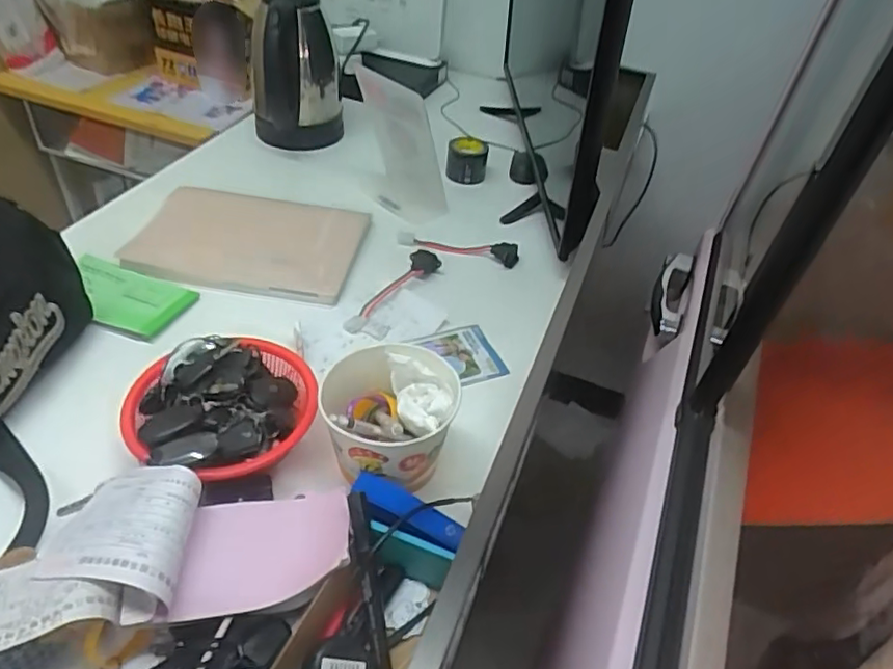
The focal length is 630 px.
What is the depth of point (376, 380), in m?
0.554
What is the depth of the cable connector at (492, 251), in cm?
91.7
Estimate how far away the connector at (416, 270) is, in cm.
82.4
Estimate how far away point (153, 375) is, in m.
0.583
